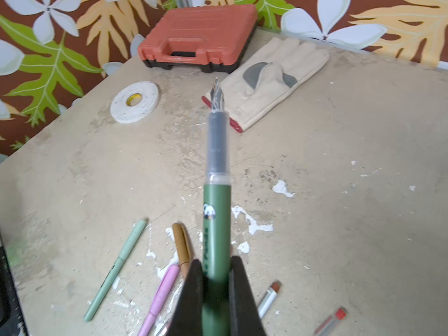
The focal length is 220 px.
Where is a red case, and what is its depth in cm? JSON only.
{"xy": [199, 37], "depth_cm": 50.0}
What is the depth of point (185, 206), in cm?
34.8
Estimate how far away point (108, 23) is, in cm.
60.9
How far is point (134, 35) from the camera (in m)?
0.677
